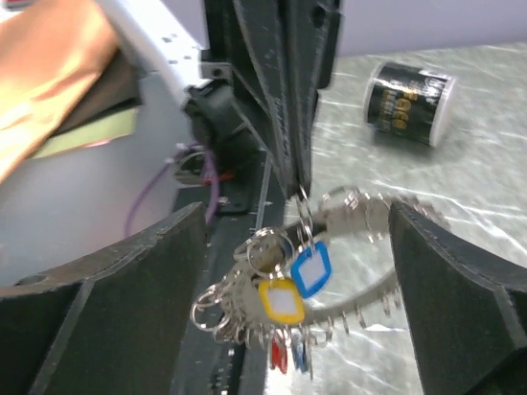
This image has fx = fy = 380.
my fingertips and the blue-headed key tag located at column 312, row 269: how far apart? ~5cm.
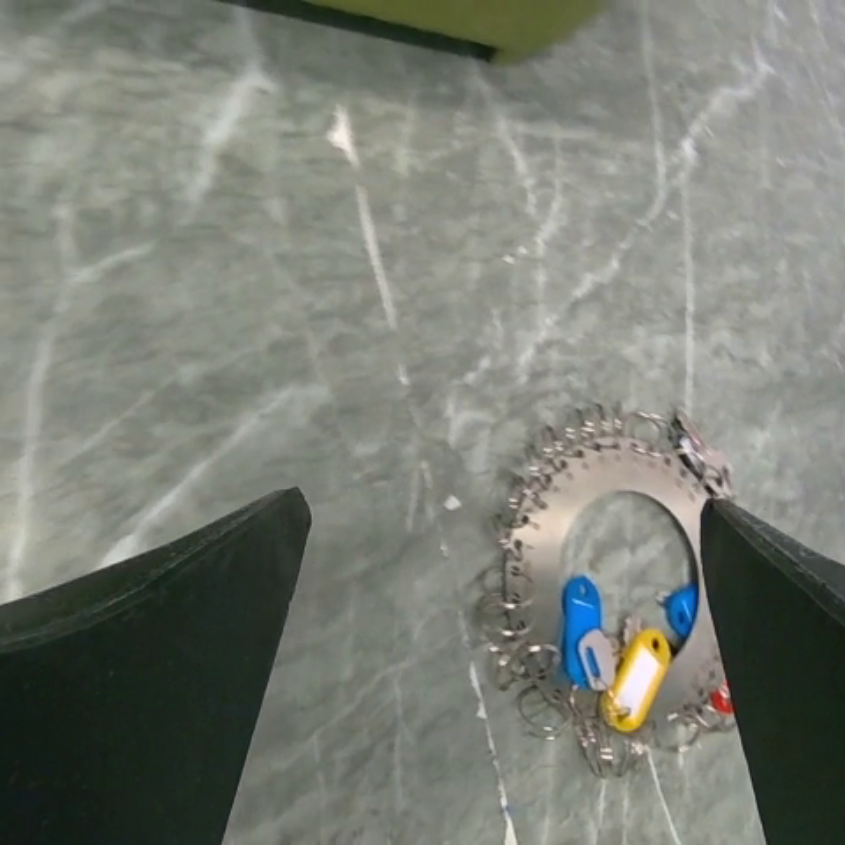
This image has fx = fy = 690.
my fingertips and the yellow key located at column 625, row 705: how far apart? ~19cm.
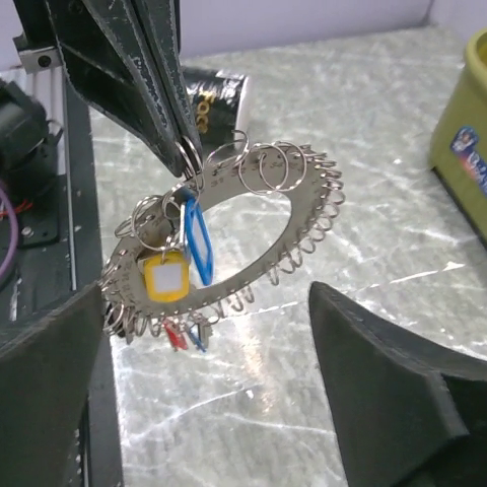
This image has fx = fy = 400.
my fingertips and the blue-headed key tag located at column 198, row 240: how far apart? ~3cm.
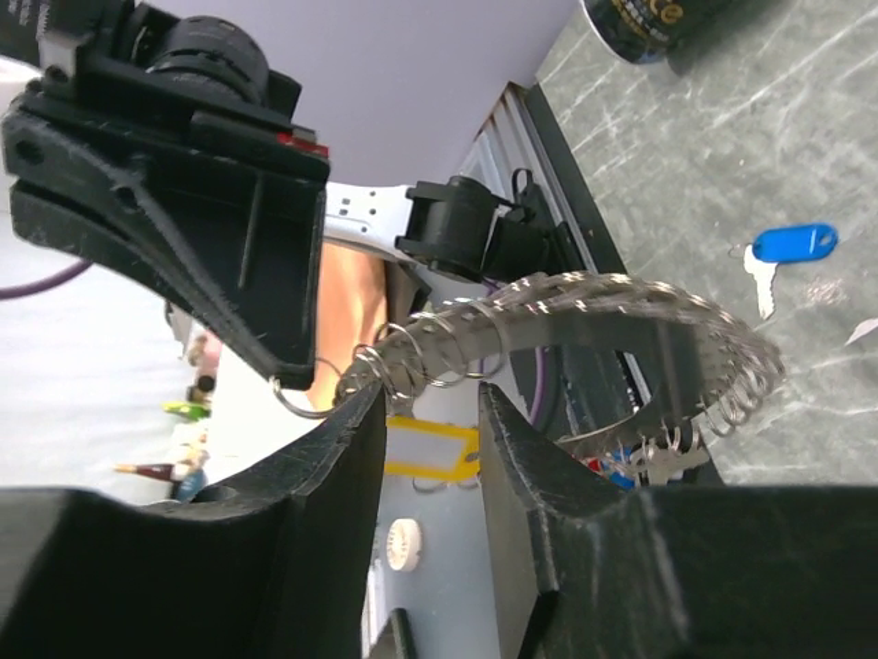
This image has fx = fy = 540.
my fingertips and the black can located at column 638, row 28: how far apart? ~39cm.
